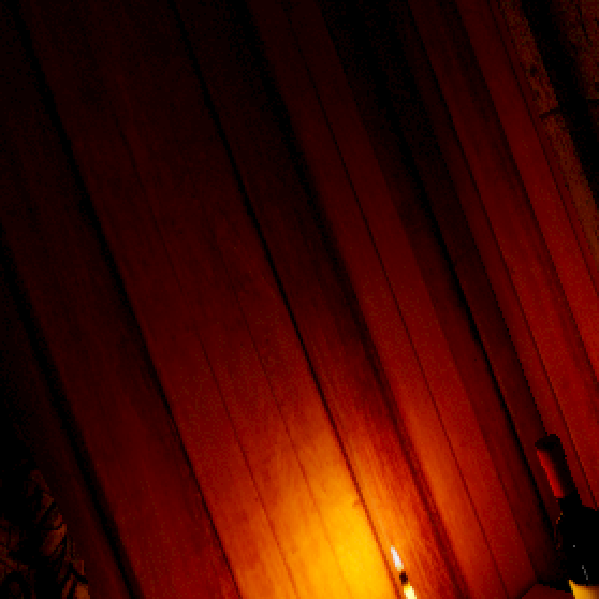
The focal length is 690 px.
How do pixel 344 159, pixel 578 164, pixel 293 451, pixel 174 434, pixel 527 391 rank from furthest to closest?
pixel 527 391, pixel 344 159, pixel 293 451, pixel 174 434, pixel 578 164

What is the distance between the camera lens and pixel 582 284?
1524 millimetres

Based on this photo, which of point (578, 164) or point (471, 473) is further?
point (471, 473)

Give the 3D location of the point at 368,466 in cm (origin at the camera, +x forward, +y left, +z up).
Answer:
(160, -17, -36)

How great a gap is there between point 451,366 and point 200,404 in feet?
2.04

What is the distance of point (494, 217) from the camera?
1.69 metres

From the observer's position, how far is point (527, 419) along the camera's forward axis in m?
1.81

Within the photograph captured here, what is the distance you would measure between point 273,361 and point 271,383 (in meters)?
0.04

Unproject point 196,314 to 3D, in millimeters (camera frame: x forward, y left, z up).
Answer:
(1468, 191, -18)

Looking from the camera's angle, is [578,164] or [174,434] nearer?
[578,164]

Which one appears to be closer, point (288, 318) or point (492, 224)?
point (288, 318)

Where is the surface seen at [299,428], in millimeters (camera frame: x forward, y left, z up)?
(1541, -14, -259)

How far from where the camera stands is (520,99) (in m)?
1.47

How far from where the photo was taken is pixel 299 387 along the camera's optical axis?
5.08 feet

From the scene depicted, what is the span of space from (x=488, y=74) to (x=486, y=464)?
3.17 ft

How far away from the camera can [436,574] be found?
5.43 feet

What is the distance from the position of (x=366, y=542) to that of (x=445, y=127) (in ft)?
3.26

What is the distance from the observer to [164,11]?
58.4 inches

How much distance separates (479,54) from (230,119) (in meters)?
0.60

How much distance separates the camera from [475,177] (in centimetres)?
169

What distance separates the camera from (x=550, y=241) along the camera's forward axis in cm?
156

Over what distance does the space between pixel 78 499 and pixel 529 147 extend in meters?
1.13

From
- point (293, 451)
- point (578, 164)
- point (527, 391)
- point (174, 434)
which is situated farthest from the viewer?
point (527, 391)
